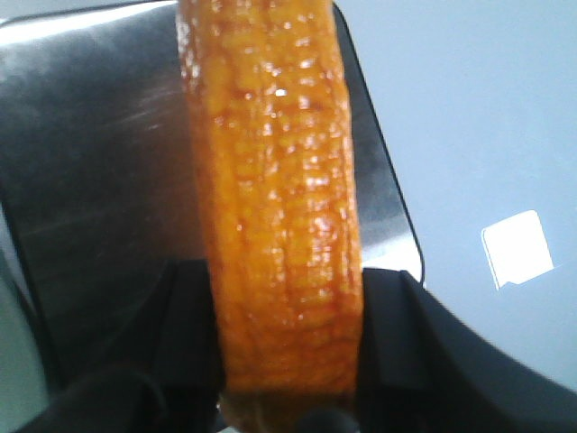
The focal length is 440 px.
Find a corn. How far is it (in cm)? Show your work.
Position in the image: (267, 94)
Edge pixels: (201, 218), (354, 199)
Size in the image = √((354 - 201)² + (218 - 199)²) = 154 px
Real size ≈ 3.3 cm
Distance from the camera = focal length · real size / size in the image = 440 · 3.3 / 154 = 9.4 cm
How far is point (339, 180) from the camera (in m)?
0.092
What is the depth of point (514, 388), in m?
0.066
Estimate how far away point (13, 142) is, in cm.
13.3
